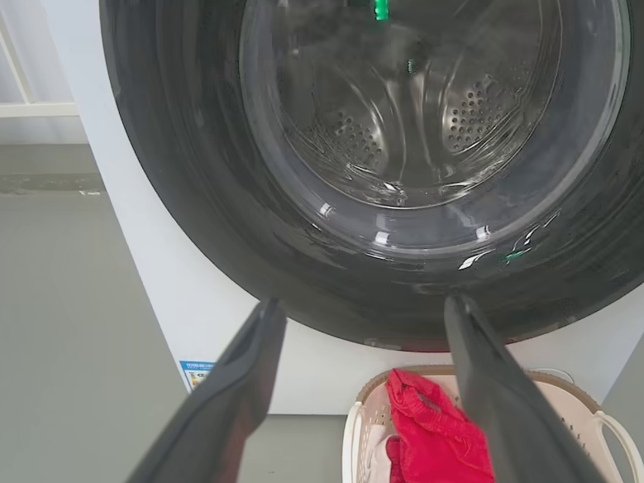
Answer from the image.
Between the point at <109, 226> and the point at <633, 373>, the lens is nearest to the point at <633, 373>.
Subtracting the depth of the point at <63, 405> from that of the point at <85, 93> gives -249 mm.
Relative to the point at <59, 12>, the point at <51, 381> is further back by 313 mm.
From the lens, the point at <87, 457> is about 538 mm away.
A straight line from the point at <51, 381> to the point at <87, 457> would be 162 mm long.
